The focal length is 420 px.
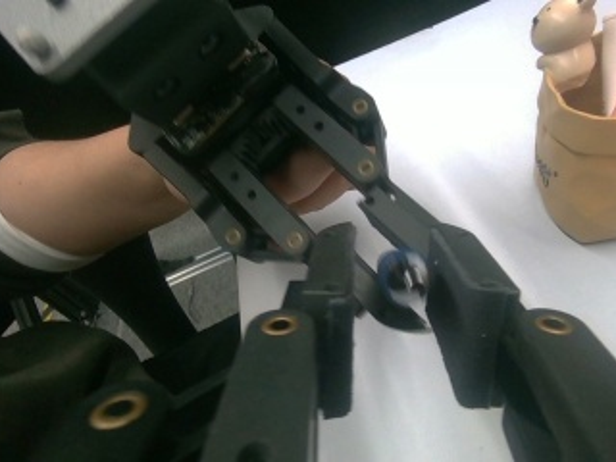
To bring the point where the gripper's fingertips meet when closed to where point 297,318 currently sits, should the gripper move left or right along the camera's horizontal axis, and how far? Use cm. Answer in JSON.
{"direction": "left", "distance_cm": 2.1}

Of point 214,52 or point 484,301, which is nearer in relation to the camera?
point 484,301

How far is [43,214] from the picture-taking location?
0.957 feet

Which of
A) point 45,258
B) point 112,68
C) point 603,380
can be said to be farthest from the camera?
point 45,258

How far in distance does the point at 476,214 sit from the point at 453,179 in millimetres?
36

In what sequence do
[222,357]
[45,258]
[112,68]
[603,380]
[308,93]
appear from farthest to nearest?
[222,357], [45,258], [308,93], [112,68], [603,380]

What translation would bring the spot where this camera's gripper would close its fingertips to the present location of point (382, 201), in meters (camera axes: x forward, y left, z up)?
(0.020, -0.004, 0.016)

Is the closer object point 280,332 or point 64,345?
point 280,332

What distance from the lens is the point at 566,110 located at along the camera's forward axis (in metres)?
0.16

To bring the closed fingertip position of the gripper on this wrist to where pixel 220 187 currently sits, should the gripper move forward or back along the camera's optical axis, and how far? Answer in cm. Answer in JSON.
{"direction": "forward", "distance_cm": 4.4}

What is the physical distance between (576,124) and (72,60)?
17.8 cm

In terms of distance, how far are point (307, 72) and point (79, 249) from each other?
0.784 ft

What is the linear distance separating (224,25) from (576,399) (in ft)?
0.47

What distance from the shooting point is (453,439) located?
0.546 feet

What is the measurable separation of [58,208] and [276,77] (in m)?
0.21

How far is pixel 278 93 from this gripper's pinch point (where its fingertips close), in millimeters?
77

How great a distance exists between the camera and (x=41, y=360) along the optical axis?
29.8 cm

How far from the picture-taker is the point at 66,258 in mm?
316

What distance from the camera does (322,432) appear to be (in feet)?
0.62

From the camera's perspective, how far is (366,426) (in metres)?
0.18

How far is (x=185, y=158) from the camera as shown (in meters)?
0.16

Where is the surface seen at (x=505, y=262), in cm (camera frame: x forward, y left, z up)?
(21.4, -10.5, -1.7)

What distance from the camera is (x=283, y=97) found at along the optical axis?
0.495ft

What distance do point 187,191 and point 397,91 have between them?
278 mm

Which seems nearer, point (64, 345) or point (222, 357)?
point (64, 345)

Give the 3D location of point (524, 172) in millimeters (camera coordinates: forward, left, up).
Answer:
(253, -137, 37)

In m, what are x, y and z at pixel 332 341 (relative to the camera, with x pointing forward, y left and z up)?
(0.072, -0.004, -0.019)
